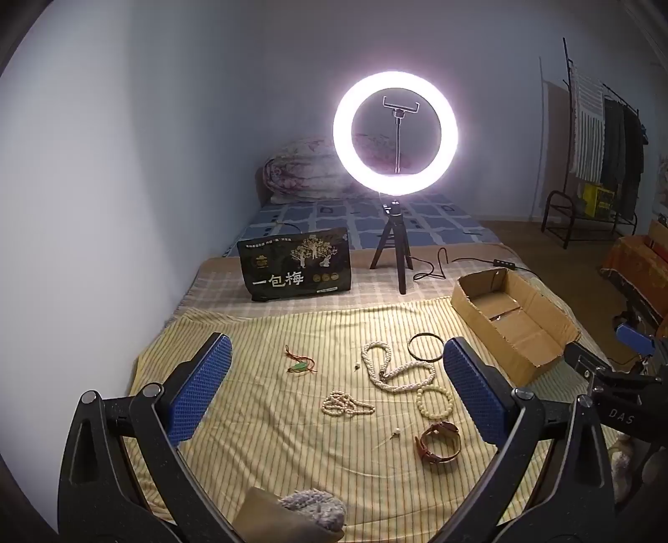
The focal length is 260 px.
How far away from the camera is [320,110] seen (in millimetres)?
1415

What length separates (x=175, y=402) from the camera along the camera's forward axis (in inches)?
2.43

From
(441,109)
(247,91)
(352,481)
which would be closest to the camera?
(352,481)

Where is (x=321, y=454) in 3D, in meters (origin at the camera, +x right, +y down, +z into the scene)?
(-0.017, 0.249, 0.268)

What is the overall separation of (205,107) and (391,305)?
2.683 feet

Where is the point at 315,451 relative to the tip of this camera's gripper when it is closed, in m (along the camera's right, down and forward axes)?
(-0.024, 0.213, 0.141)

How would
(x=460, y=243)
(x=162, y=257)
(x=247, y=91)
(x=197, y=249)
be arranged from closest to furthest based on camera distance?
(x=162, y=257)
(x=197, y=249)
(x=460, y=243)
(x=247, y=91)

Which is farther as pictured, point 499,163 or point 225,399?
point 499,163

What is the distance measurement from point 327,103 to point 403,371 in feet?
5.126

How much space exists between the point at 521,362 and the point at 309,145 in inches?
47.33

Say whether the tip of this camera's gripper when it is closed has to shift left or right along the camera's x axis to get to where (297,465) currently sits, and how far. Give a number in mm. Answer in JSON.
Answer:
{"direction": "left", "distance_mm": 46}

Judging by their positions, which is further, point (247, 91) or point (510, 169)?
point (510, 169)

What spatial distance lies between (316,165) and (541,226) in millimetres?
1914

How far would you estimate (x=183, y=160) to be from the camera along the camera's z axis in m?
0.574

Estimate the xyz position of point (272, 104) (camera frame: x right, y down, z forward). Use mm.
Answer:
(-398, -1009, 1377)

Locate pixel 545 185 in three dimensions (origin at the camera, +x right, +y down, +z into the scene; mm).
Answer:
(1900, -697, 1653)

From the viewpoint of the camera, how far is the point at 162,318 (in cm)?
48.0

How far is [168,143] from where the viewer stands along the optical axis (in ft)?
1.617

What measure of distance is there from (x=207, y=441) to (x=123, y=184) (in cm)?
47.2

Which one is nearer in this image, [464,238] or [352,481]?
[352,481]

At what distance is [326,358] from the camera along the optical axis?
0.416 m

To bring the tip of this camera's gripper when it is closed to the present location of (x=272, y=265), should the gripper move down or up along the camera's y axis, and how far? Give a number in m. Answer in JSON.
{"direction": "up", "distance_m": 0.031}

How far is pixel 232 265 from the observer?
27.71 inches

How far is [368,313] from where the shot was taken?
19.99 inches

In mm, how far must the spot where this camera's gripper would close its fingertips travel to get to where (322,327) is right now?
361

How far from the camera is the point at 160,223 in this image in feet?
1.618

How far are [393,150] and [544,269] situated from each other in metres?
1.153
